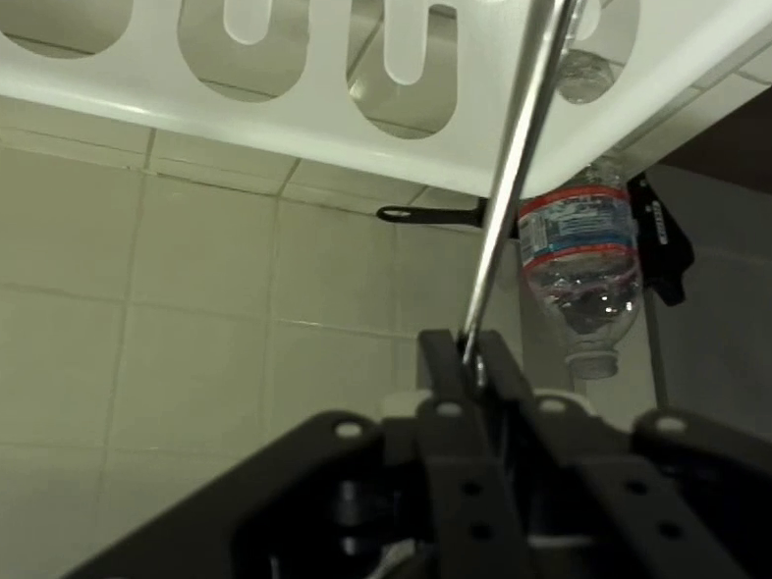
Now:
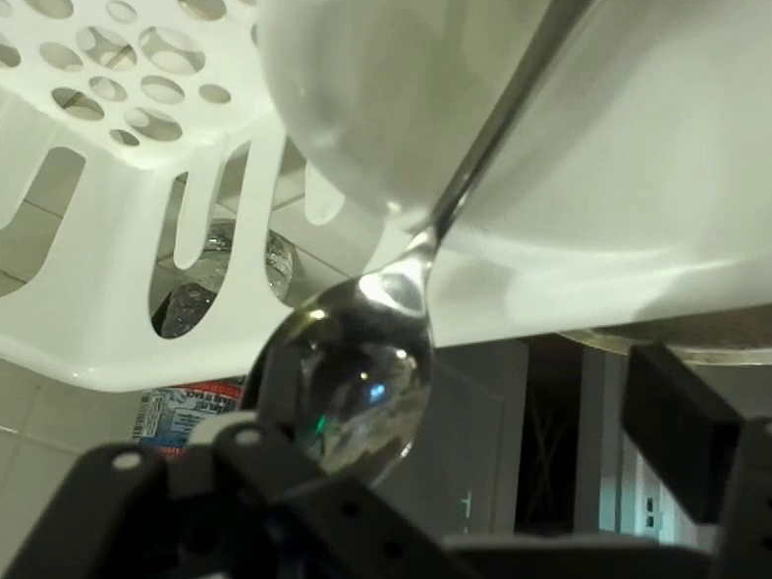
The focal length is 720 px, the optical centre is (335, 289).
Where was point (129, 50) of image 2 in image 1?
out of view
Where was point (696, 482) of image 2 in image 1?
on the gripper
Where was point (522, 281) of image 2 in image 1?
out of view
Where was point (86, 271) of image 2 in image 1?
[485, 101]
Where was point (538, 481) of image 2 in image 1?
out of view
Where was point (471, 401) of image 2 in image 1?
[764, 281]
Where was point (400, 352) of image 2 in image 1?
out of view
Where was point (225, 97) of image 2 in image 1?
out of view
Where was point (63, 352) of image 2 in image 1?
[493, 167]
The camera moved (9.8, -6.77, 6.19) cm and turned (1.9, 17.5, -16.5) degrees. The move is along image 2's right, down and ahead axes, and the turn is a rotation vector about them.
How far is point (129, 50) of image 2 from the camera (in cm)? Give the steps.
In image 1: out of view, so can't triangulate
Depth by eye ≈ 28.6 cm
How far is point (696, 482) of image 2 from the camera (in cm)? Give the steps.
In image 1: it moves with the camera, so can't triangulate
Depth by eye ≈ 13.4 cm
